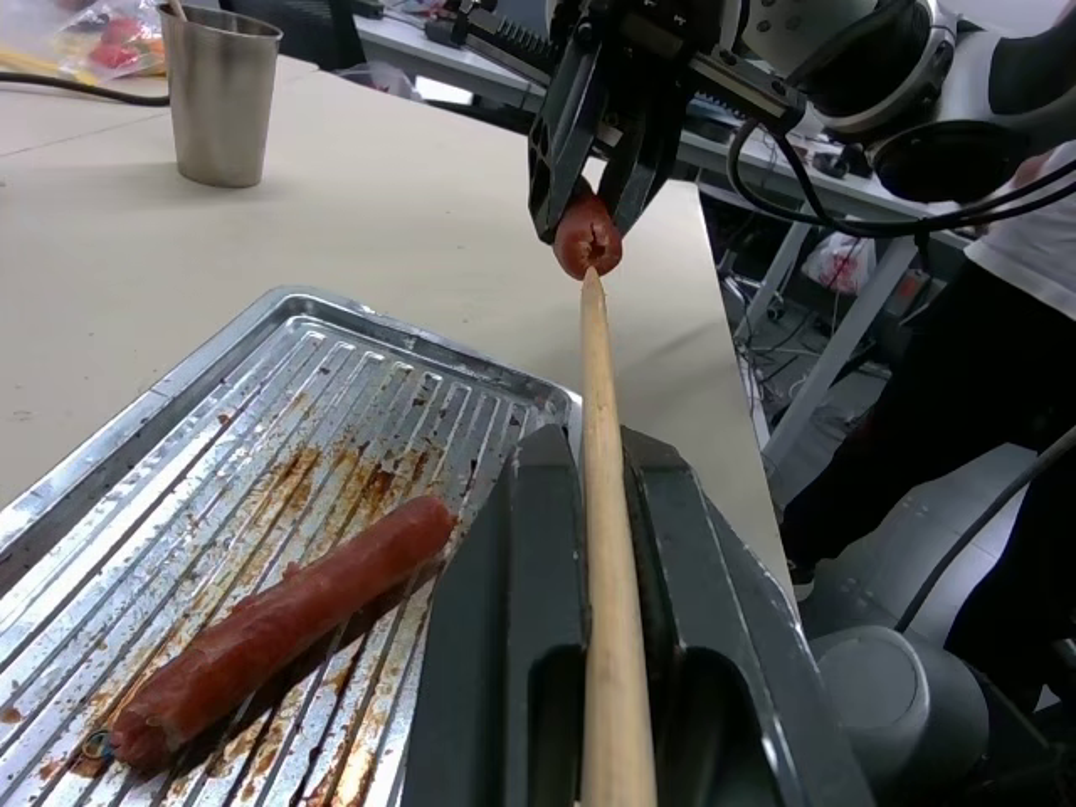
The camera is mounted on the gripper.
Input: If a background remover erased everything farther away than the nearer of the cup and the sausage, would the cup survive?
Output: No
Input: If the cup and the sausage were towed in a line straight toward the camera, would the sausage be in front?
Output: Yes
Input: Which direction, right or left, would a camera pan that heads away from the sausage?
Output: Right
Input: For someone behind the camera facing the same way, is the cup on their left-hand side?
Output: Yes
